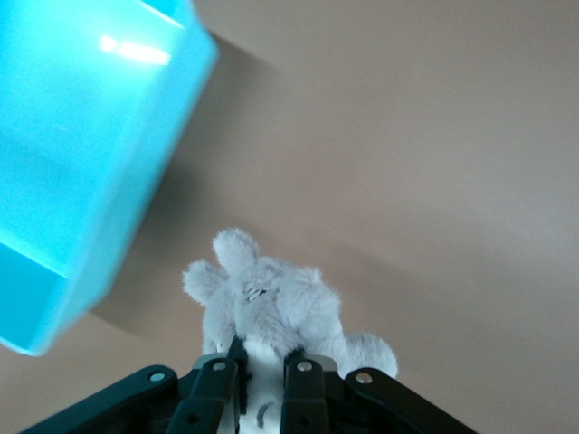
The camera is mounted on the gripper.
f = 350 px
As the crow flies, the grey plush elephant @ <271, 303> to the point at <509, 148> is 11.9 inches.
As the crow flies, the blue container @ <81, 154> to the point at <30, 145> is 2.2 inches.
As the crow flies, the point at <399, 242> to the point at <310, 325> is 9.6 inches.
